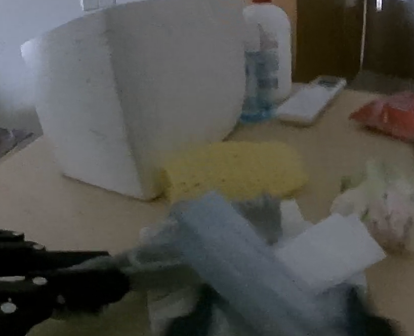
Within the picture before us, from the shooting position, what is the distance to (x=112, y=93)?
0.705ft

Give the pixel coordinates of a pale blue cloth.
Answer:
(258,286)

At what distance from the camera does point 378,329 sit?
0.07m

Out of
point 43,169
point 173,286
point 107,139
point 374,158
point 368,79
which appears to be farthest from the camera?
point 368,79

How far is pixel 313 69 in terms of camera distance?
1.87m

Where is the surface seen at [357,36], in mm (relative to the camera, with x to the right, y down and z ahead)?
(1602, -1574, 3013)

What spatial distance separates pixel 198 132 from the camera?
29.7cm

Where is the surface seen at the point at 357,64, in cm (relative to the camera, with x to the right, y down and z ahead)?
(170.5, -129.7, 324.1)

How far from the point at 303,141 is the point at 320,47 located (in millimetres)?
1869

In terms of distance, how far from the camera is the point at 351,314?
3.48 inches

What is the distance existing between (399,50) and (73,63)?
4.01 m

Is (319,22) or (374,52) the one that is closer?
(319,22)

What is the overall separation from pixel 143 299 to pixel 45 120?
0.23 metres

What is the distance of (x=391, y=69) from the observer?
327.3 centimetres

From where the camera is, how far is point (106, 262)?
6.46 inches

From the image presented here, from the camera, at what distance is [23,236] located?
174 mm

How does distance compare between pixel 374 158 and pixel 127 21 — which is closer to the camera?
pixel 127 21

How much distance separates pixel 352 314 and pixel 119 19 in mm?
213
